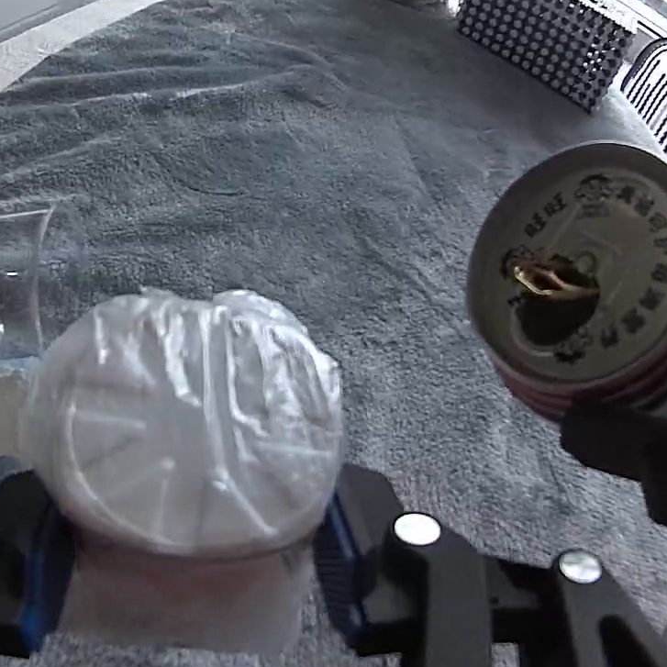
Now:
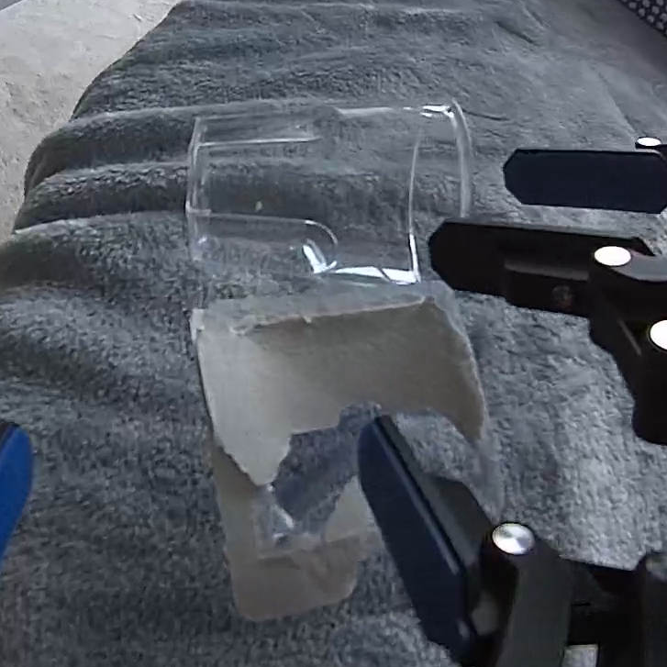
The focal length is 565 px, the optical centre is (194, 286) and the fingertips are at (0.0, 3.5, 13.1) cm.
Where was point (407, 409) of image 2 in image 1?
out of view
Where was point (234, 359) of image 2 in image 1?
out of view
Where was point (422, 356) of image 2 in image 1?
[5, 414]
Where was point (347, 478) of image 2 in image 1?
out of view
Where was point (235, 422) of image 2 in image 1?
out of view
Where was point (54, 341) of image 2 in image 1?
out of view
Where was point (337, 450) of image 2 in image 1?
out of view
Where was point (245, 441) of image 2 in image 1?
out of view
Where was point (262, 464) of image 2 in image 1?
out of view
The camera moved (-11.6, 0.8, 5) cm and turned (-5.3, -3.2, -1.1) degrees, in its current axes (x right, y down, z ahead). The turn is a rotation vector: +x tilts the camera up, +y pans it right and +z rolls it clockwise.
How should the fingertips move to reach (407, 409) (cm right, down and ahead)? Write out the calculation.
Match in image 1: out of view, so can't triangulate
Estimated depth ≈ 13.6 cm
Right of the camera ≈ 5.5 cm
Down from the camera ≈ 3.2 cm
From the fingertips = (right, down, depth) − fingertips = (5.5, 3.2, 13.6) − (0.0, 3.5, 13.1) = (5.5, -0.3, 0.5) cm
Would closing now pinch that exact spot? no
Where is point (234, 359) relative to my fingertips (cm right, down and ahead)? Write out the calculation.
Match in image 1: out of view, so can't triangulate
Estimated depth ≈ 13.1 cm
Right of the camera = (x − centre x) × depth ÷ focal length = (234 − 194) × 13.1 ÷ 565 = 0.9 cm
Down from the camera = (y − centre y) × depth ÷ focal length = (359 − 286) × 13.1 ÷ 565 = 1.7 cm
From the fingertips = (right, down, depth) − fingertips = (0.9, 1.7, 13.1) − (0.0, 3.5, 13.1) = (0.9, -1.8, 0.0) cm
Would closing now pinch that exact spot? maybe
